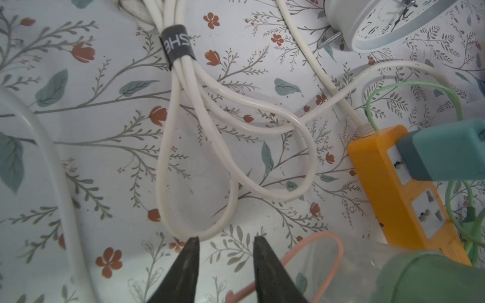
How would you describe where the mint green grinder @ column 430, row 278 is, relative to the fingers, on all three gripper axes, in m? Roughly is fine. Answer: right: 0.13 meters, down: 0.03 meters, back: 0.00 meters
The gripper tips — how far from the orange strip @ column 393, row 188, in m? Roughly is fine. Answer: approx. 0.16 meters
